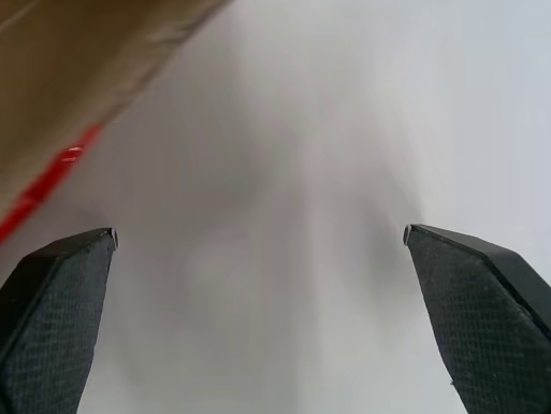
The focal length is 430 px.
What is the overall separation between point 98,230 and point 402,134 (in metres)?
0.088

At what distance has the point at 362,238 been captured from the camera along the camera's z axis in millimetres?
119

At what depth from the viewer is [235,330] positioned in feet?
0.359

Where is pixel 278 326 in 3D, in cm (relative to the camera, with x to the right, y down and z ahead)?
(0.1, 3.1, 11.1)

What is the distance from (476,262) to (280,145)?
0.209 feet

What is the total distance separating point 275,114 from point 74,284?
0.074m

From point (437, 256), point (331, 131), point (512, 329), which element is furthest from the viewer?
point (331, 131)

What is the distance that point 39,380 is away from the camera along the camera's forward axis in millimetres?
59

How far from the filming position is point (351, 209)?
0.395 feet

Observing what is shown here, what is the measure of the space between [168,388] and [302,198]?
0.198 ft

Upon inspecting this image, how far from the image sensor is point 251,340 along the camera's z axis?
0.109m

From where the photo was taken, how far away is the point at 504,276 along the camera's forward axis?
7.0cm

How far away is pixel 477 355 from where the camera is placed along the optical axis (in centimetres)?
7.5

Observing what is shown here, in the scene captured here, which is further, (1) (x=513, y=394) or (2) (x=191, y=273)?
(2) (x=191, y=273)

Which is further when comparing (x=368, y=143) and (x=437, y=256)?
(x=368, y=143)

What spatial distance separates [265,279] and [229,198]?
24 mm

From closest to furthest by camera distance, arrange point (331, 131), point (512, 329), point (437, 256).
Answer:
point (512, 329), point (437, 256), point (331, 131)

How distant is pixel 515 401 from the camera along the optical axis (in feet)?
0.217

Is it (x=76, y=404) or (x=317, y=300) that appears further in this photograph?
(x=317, y=300)

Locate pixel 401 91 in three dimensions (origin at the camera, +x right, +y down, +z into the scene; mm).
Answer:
(38, -35, 131)

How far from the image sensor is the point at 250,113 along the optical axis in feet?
0.401

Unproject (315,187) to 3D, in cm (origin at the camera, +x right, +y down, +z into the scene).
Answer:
(1.1, -0.5, 12.1)
